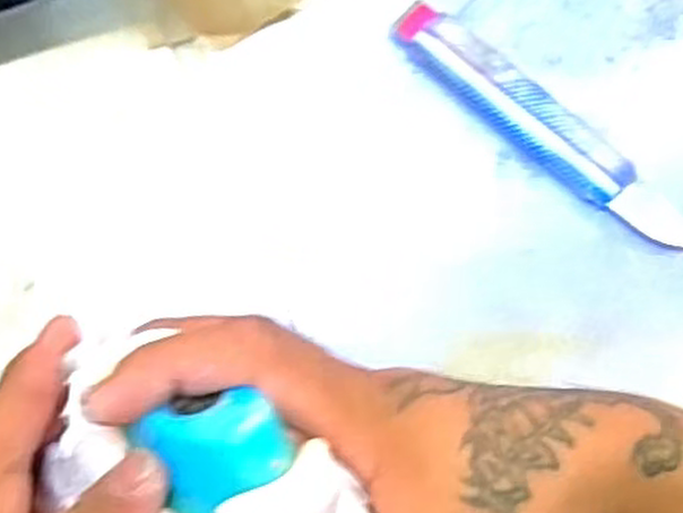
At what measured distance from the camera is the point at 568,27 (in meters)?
0.399

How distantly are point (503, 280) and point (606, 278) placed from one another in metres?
0.048

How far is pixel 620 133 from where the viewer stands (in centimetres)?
38.7

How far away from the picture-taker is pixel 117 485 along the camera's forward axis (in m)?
0.243

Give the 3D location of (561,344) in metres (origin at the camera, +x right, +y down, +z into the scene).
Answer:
(0.102, 0.040, 0.373)

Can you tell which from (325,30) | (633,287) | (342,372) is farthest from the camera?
(325,30)

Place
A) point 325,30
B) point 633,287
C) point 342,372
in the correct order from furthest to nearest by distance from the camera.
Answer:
point 325,30 → point 633,287 → point 342,372

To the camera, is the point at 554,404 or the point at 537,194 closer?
the point at 554,404

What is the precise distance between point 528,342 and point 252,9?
0.198 m

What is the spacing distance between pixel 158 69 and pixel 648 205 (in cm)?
23.4

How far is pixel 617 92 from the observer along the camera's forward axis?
39.2cm

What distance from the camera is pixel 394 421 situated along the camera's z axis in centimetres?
24.7

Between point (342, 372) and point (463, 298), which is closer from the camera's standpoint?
point (342, 372)

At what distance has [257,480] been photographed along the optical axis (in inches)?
8.77

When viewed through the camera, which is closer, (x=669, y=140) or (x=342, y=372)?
(x=342, y=372)

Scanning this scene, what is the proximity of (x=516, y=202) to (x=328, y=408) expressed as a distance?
182 mm

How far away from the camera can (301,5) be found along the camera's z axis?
415mm

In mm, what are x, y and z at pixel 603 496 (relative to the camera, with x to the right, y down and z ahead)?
(83, 75, 248)

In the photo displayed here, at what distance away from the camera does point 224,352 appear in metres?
0.241

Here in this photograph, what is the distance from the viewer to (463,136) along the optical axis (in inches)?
15.71

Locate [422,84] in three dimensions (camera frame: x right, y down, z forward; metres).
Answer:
(0.040, -0.079, 0.404)

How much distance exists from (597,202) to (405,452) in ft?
0.606

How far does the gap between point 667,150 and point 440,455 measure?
0.216 meters
